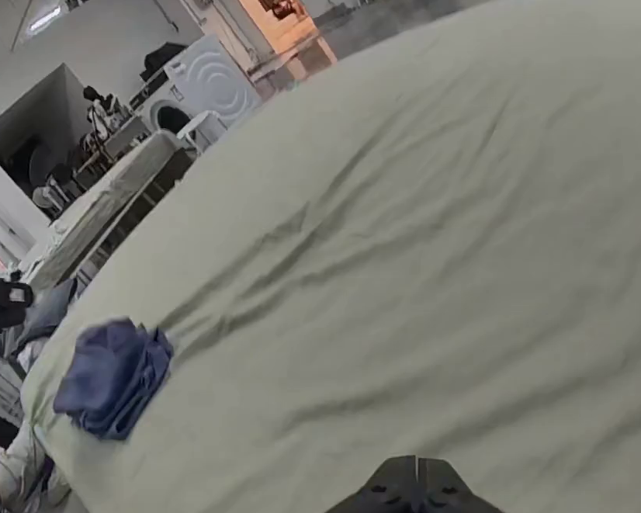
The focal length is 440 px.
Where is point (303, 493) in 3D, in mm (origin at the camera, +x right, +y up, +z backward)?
(-16, -150, -257)

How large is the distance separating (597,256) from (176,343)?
0.451 meters

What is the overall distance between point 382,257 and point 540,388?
0.198m

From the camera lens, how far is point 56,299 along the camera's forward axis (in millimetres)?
1490

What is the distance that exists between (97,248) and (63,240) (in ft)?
0.568

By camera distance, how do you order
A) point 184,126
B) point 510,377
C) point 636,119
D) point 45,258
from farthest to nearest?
point 184,126, point 45,258, point 636,119, point 510,377

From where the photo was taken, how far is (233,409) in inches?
14.27

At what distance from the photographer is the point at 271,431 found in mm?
316

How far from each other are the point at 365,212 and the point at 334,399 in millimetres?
219

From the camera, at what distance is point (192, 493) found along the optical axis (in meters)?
0.320

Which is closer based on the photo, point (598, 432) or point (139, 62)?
point (598, 432)

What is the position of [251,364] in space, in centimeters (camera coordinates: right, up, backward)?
(-6.4, -9.6, -39.0)

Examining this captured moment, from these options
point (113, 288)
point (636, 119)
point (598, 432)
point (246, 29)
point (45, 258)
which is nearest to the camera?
point (598, 432)

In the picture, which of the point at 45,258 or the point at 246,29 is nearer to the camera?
the point at 45,258

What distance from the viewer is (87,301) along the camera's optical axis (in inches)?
39.72

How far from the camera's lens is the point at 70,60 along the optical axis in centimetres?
624.1

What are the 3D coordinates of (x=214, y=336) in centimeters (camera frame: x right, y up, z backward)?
(-11.4, -8.3, -46.1)

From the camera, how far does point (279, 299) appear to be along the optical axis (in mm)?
437

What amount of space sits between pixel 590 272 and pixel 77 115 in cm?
808.5

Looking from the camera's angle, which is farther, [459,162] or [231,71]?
[231,71]

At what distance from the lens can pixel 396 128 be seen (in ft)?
1.902

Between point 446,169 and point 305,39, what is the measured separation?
24.733 ft

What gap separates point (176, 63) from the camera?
2679mm
